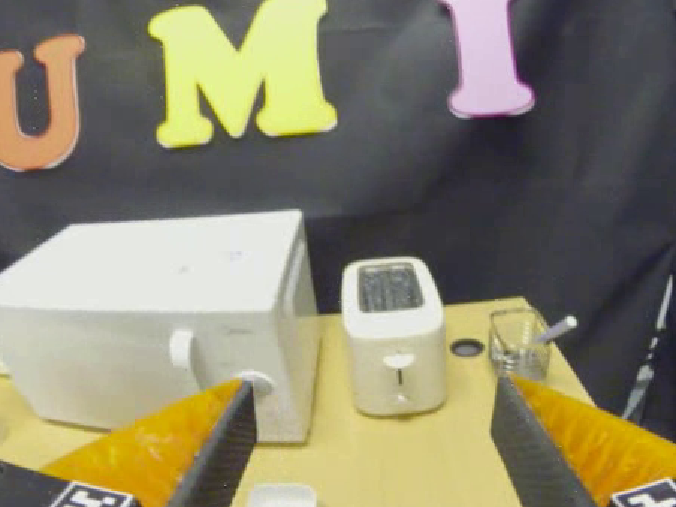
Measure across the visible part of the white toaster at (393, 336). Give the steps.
True span ≈ 11.0 cm
Edge pixels: (349, 338), (443, 335)
Span in pixels = √((443 - 349)² + (338 - 335)²) = 94 px
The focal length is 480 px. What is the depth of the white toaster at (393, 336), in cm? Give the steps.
Depth = focal length × true span / span in pixels = 480 × 11.0 / 94 = 56.2 cm
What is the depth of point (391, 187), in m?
0.89
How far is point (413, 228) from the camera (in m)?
0.91
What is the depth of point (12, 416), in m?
0.52
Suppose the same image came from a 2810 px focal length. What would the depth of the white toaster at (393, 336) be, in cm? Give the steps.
Depth = focal length × true span / span in pixels = 2810 × 11.0 / 94 = 328.8 cm
